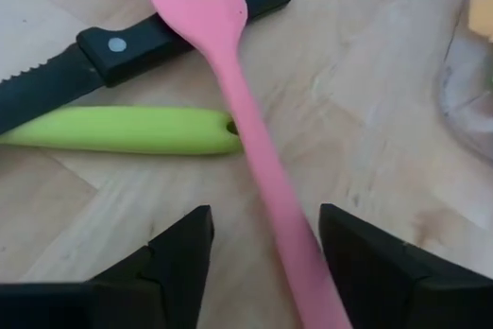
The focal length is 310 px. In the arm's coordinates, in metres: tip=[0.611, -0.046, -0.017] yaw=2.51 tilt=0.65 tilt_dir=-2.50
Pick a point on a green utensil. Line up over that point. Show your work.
Green utensil: at (118, 130)
Where the gripper would land: (261, 214)
Gap right in the picture ≈ -0.046 m
Gap up in the picture ≈ 0.017 m
Picture right, in the arm's axes = (cos(yaw), sin(yaw)) = (cos(2.51), sin(2.51)) = (-0.807, 0.590)
Picture up, in the arm's axes = (-sin(yaw), cos(yaw)) = (-0.590, -0.807)
Move = gap right * picture right + gap up * picture up = -0.046 * (-0.807, 0.590) + 0.017 * (-0.590, -0.807) = (0.027, -0.041) m
Goal = tip + move = (0.611, -0.046) + (0.027, -0.041) = (0.638, -0.087) m
Length of the move = sqrt(0.027^2 + (-0.041)^2) = 0.049 m
Lined up to begin with (within 0.02 m)? 0.049 >= 0.02, so no
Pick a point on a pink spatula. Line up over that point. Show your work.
Pink spatula: at (249, 130)
Where the gripper would land: (261, 214)
Gap right in the picture ≈ -0.011 m
Gap up in the picture ≈ 0.020 m
Picture right, in the arm's axes = (cos(yaw), sin(yaw)) = (cos(2.51), sin(2.51)) = (-0.807, 0.590)
Picture up, in the arm's axes = (-sin(yaw), cos(yaw)) = (-0.590, -0.807)
Move = gap right * picture right + gap up * picture up = -0.011 * (-0.807, 0.590) + 0.020 * (-0.590, -0.807) = (-0.003, -0.023) m
Goal = tip + move = (0.611, -0.046) + (-0.003, -0.023) = (0.608, -0.069) m
Length of the move = sqrt((-0.003)^2 + (-0.023)^2) = 0.023 m
Lined up to begin with (within 0.02 m)? 0.023 >= 0.02, so no
